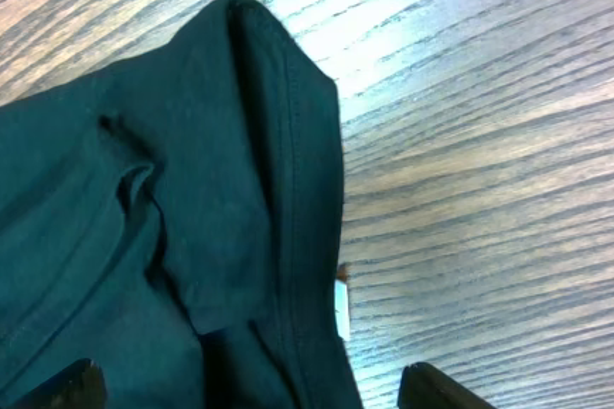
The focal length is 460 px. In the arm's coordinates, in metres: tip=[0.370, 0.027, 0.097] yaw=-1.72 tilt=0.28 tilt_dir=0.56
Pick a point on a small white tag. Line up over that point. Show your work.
Small white tag: pixel (341, 290)
Spot straight below the gripper: (294, 255)
Gap right in the picture ≈ 0.020 m
Gap up in the picture ≈ -0.016 m
Picture right, in the arm's axes = (cos(yaw), sin(yaw)) = (cos(-1.72), sin(-1.72)) = (-0.149, -0.989)
Picture up, in the arm's axes = (-sin(yaw), cos(yaw)) = (0.989, -0.149)
Move = gap right × picture right + gap up × picture up = 0.020 × (-0.149, -0.989) + (-0.016) × (0.989, -0.149) = (-0.019, -0.017) m
Goal = tip + move = (0.370, 0.027) + (-0.019, -0.017) = (0.351, 0.010) m
Distance to move = √((-0.019)² + (-0.017)²) = 0.025 m
Already lined up (within 0.02 m)? 0.025 ≥ 0.02, so no
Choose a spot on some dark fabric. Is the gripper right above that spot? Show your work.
Dark fabric: pixel (105, 228)
Spot straight below the gripper: (294, 255)
Gap right in the picture ≈ -0.079 m
Gap up in the picture ≈ 0.008 m
Picture right, in the arm's axes = (cos(yaw), sin(yaw)) = (cos(-1.72), sin(-1.72)) = (-0.149, -0.989)
Picture up, in the arm's axes = (-sin(yaw), cos(yaw)) = (0.989, -0.149)
Move = gap right × picture right + gap up × picture up = -0.079 × (-0.149, -0.989) + 0.008 × (0.989, -0.149) = (0.020, 0.077) m
Goal = tip + move = (0.370, 0.027) + (0.020, 0.077) = (0.390, 0.104) m
Distance to move = √(0.020² + 0.077²) = 0.080 m
Lined up (within 0.02 m)? 0.080 ≥ 0.02, so no
